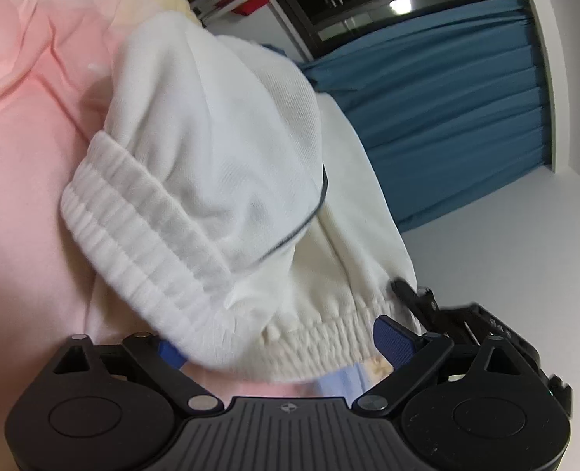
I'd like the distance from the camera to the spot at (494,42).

~126.0cm

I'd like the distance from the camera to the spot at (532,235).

~159.4cm

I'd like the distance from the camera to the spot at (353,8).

~137.5cm

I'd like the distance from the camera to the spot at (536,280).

~137.9cm

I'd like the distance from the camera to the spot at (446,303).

~168.6cm

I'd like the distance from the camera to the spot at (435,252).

~200.9cm

